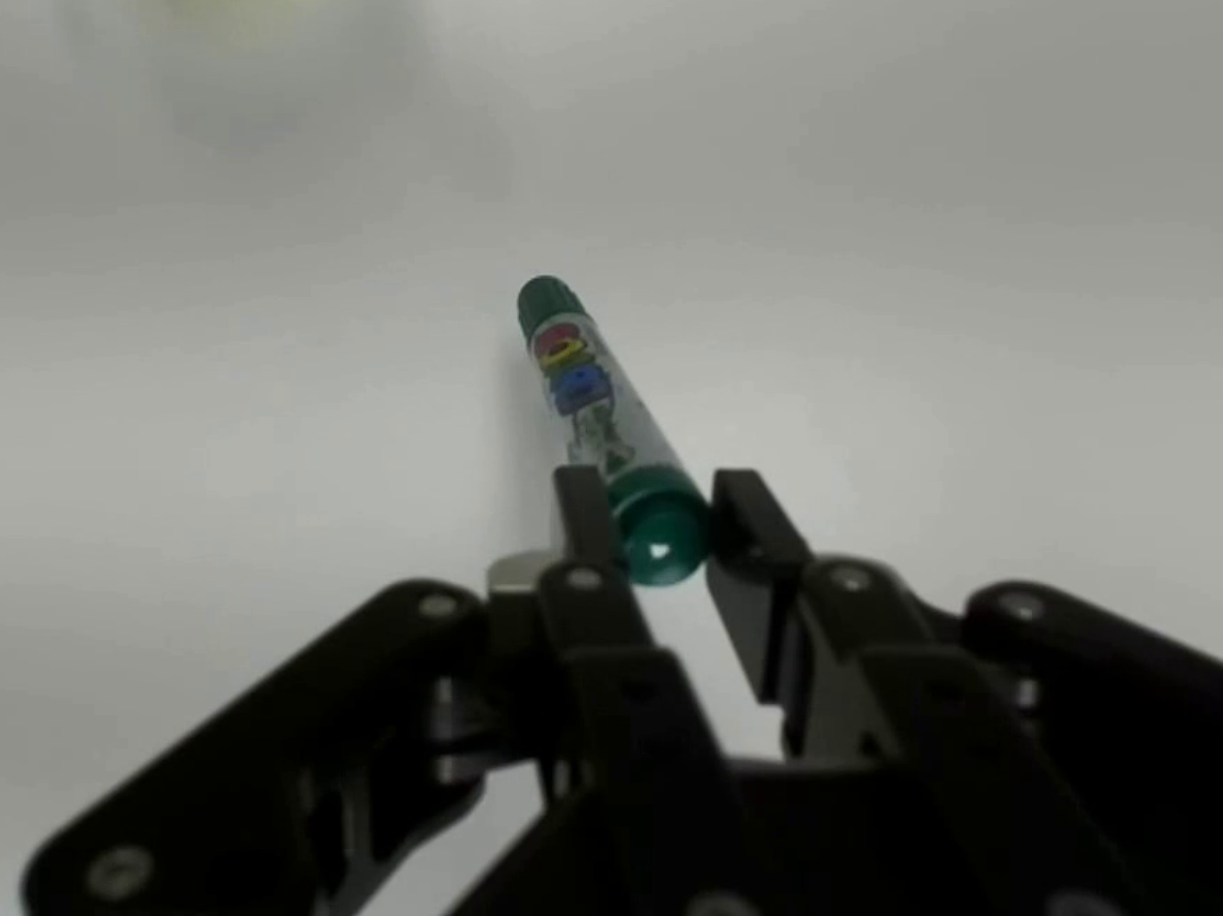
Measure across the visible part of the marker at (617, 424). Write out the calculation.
Actual size ~ 1.6 cm
Edge pixels: (568, 450), (647, 409)
Size in pixels = sqrt((647 - 568)**2 + (450 - 409)**2) = 89 px
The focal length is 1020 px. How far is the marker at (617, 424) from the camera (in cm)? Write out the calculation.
Depth = focal length * actual size / size in pixels = 1020 * 1.6 / 89 = 18.3 cm
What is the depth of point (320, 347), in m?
0.308
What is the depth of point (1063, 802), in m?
0.082
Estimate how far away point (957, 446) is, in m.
0.272
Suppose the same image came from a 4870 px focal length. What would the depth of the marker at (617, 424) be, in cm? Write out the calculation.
Depth = focal length * actual size / size in pixels = 4870 * 1.6 / 89 = 87.6 cm
